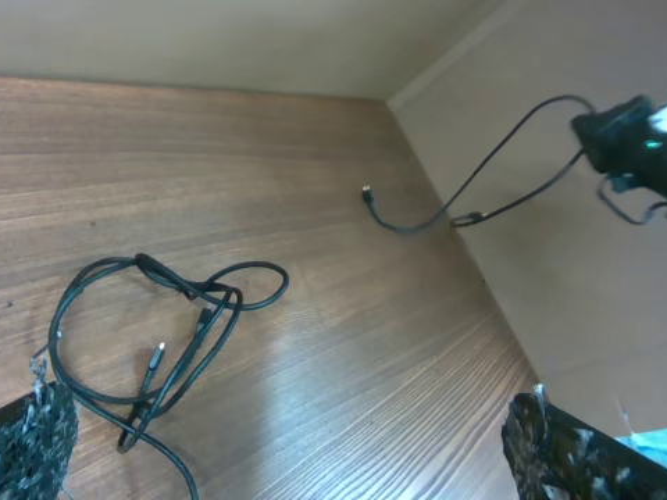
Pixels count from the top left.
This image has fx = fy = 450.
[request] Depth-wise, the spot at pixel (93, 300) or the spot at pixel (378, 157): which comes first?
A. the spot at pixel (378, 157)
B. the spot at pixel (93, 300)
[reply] B
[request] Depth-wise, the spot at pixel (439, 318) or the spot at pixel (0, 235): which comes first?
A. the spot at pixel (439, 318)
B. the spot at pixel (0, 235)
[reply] B
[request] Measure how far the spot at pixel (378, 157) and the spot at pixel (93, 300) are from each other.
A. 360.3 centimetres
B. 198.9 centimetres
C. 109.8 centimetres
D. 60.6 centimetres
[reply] D
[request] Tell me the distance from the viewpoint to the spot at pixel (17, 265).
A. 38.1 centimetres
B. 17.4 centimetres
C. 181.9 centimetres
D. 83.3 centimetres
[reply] A
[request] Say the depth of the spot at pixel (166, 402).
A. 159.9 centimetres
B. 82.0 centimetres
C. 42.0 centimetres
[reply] C
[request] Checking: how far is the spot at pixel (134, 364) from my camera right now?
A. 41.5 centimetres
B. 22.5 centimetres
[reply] A
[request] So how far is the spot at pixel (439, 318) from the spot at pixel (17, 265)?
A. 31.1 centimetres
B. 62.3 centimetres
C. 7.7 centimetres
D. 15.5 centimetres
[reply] B
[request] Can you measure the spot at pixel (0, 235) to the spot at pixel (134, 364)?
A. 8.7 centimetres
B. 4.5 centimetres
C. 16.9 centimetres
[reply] C
